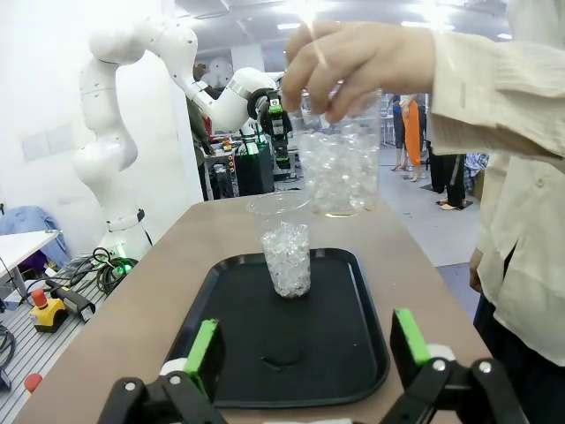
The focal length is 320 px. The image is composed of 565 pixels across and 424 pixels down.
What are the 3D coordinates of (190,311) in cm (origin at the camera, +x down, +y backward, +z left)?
(13.3, -44.3, 13.7)

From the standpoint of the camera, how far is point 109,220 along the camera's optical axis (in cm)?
82.3

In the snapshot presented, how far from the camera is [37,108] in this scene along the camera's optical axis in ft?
5.700

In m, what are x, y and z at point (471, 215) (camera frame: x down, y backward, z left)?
(-0.055, -2.773, -1.884)

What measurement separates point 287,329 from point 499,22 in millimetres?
6252

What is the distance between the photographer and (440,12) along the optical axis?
3.859 metres

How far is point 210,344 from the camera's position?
4.63 inches

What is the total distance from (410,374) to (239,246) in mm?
592

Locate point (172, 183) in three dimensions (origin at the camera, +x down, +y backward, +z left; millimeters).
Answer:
(-232, -1836, 671)

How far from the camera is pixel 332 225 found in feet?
2.352

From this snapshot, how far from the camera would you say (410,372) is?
0.102 m

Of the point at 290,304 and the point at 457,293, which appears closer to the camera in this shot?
the point at 290,304

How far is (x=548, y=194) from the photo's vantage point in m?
0.301

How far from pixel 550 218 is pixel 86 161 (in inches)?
37.19

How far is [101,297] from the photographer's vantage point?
28.83 inches

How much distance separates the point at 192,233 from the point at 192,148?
135.0cm

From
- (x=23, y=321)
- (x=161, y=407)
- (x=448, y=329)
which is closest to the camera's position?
(x=161, y=407)

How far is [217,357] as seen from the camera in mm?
122

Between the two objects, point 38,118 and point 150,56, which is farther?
point 38,118

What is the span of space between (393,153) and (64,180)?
5043mm

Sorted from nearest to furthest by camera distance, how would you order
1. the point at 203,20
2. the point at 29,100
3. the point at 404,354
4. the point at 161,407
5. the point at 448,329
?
the point at 161,407, the point at 404,354, the point at 448,329, the point at 29,100, the point at 203,20

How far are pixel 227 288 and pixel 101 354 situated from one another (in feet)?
0.777

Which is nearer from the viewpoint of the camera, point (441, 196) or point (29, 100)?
point (29, 100)
